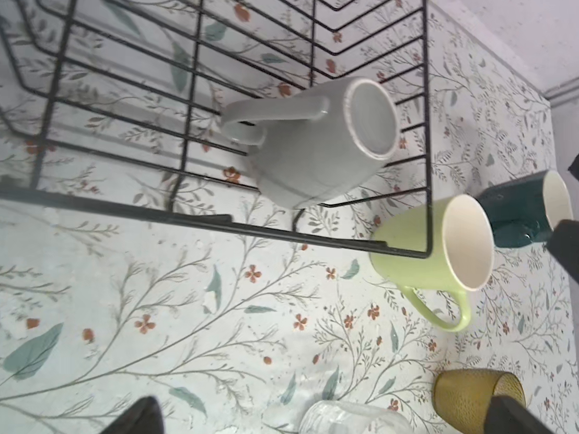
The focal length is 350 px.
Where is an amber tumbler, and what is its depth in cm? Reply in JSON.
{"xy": [465, 390], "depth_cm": 37.3}
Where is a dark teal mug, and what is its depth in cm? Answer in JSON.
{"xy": [524, 204], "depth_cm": 43.1}
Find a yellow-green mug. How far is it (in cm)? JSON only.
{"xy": [472, 261], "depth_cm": 34.7}
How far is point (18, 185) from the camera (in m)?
0.216
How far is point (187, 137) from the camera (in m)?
0.280
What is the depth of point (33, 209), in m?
0.219
